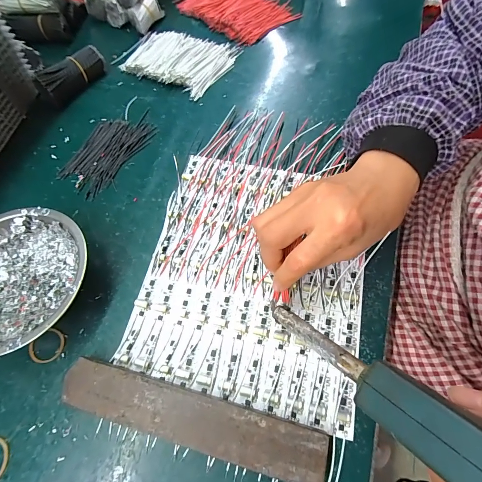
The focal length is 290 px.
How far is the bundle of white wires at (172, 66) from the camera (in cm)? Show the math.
Edge pixels: (119, 67), (240, 50)
Actual size ≈ 16.9 cm
Apparent size = √((240 − 119)² + (67 − 50)²) = 122 px
Distance = focal length × actual size ÷ apparent size = 290 × 16.9 ÷ 122 = 40.2 cm
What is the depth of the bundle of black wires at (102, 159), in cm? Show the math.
Edge pixels: (147, 109), (76, 185)
Actual size ≈ 12.2 cm
Apparent size = √((147 − 76)² + (185 − 109)²) = 104 px
Distance = focal length × actual size ÷ apparent size = 290 × 12.2 ÷ 104 = 34.0 cm
